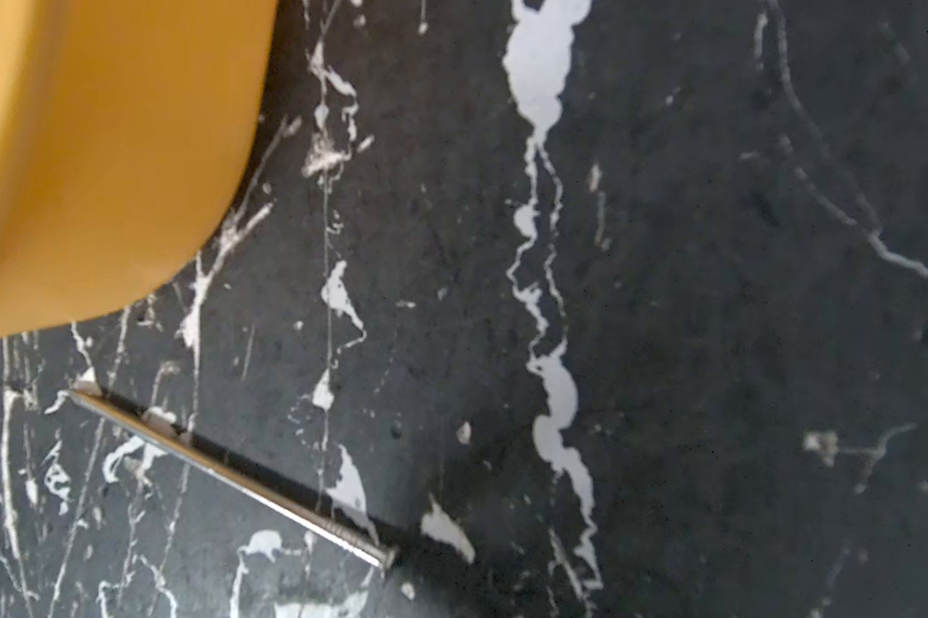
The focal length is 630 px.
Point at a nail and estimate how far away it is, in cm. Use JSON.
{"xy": [345, 538], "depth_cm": 11.3}
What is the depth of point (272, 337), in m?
0.12
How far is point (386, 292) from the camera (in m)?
0.11
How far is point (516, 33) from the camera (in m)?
0.10
